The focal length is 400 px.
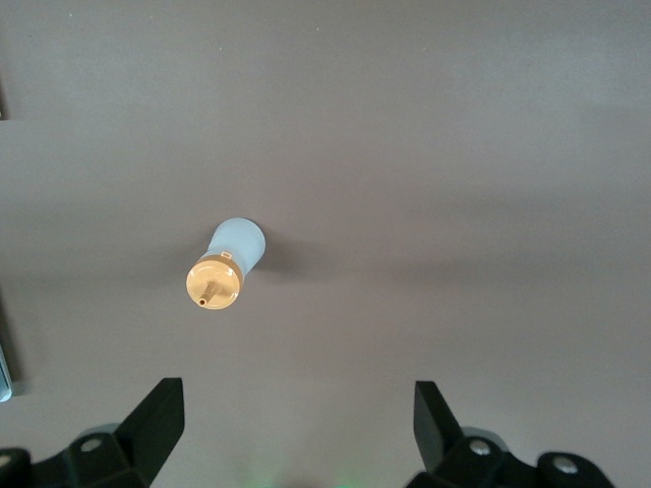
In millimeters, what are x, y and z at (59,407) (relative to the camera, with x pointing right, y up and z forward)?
(-426, -256, 618)

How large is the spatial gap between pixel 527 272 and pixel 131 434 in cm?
56.8

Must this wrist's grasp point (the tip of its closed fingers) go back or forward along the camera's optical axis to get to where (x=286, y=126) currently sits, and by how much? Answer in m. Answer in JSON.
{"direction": "forward", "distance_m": 0.335}

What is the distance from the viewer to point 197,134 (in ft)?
1.641

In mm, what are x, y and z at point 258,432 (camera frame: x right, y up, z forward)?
(-113, -305, 639)

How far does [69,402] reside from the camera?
2.019ft

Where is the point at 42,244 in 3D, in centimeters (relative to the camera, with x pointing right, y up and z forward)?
(-39.6, 0.2, 54.0)

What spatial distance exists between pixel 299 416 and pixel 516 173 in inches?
19.19

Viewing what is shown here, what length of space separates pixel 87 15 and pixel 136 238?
0.898ft

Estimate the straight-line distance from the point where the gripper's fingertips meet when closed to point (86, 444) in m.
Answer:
0.080

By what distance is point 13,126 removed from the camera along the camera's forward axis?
494 millimetres

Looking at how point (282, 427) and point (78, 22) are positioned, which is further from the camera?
point (282, 427)

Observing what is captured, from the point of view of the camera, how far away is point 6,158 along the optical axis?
19.87 inches

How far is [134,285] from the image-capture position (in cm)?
56.0

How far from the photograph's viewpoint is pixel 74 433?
0.633 m

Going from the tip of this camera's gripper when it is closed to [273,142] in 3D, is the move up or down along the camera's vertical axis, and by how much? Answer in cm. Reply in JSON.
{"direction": "up", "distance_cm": 19.2}

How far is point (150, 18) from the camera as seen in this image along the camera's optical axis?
1.512 feet

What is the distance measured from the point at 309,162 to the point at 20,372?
54.8 cm

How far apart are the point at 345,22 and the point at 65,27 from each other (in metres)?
0.332

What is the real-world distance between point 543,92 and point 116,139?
1.794 feet

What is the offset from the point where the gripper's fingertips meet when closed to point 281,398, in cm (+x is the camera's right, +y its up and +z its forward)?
(-6.3, -18.1, 45.6)

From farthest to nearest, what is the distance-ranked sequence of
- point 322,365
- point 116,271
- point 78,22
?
point 322,365 > point 116,271 > point 78,22

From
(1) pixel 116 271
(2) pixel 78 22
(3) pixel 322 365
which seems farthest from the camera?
(3) pixel 322 365

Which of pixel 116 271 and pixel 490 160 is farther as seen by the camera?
pixel 116 271

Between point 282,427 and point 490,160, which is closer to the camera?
point 490,160

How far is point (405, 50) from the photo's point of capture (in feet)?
1.562

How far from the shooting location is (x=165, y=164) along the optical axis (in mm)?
510
